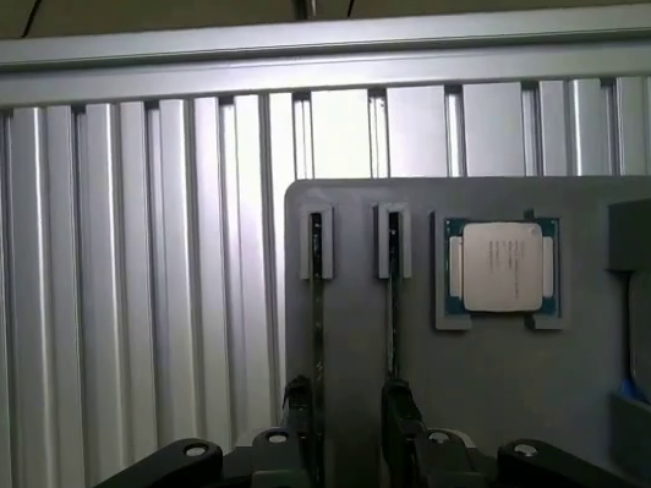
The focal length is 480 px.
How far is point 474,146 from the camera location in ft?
0.83

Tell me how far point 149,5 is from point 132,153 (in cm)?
98.3

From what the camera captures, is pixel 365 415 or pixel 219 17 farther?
pixel 219 17

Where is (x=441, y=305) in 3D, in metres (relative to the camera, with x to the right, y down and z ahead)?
(0.055, 0.029, 0.232)

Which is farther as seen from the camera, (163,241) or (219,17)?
(219,17)

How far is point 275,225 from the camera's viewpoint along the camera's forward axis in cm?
25.2

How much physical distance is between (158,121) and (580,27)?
0.23 metres

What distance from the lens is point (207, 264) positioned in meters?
0.25

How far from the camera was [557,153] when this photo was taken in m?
0.25

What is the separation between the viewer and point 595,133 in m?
0.25

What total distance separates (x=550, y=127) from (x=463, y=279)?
3.74 inches

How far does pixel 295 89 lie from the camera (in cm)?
25.4

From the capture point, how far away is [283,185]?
25.2cm

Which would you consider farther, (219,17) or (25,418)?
(219,17)

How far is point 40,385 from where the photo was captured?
0.813ft

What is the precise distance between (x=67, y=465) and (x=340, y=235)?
0.19 meters

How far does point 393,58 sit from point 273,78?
2.51 inches

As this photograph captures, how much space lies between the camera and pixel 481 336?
242mm

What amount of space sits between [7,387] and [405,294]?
21.6cm

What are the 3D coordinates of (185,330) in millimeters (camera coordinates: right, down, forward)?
(-74, 46, 249)

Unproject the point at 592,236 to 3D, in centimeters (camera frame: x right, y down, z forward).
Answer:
(13.3, -0.4, 24.3)
